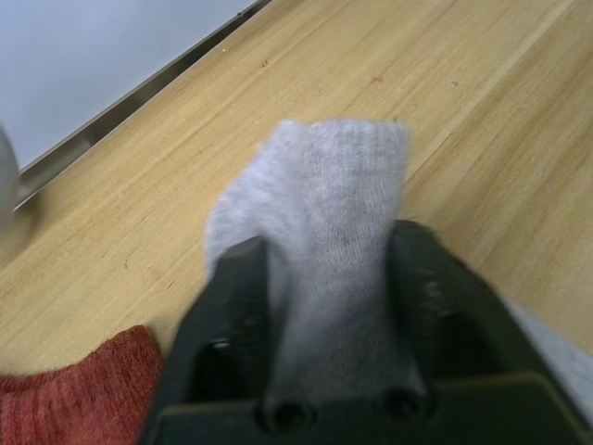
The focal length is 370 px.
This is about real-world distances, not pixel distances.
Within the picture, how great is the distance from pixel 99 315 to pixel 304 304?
7.6 centimetres

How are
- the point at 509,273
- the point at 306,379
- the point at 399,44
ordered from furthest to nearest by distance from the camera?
the point at 399,44, the point at 509,273, the point at 306,379

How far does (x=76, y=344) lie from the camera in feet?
0.385

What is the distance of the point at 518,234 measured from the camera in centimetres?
11.7

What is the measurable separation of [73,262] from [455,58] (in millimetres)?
167

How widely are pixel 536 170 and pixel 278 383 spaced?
11.1cm

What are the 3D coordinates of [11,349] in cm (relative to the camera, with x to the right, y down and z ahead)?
(-9.5, 4.3, 11.9)

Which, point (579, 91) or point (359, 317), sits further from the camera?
point (579, 91)

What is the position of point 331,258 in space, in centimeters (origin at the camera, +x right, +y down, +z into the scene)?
(0.8, 1.0, 9.1)

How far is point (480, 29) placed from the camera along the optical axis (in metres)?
0.153

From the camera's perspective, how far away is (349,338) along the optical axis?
0.082 metres

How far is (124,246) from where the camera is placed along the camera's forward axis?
0.130m

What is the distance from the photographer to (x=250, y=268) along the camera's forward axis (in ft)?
0.286

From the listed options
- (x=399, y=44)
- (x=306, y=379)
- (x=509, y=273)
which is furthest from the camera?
(x=399, y=44)

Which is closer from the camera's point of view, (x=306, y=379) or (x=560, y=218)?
(x=306, y=379)

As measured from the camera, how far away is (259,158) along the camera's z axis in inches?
5.19

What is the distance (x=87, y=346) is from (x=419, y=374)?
0.103 m

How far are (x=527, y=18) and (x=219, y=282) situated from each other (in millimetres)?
167

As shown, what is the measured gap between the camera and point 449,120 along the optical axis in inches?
5.32

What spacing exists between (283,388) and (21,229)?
0.123 m

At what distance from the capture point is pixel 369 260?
0.092 meters

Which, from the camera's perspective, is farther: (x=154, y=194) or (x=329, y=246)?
(x=154, y=194)

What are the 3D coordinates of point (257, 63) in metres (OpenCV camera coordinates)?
(-0.018, -0.068, 0.160)
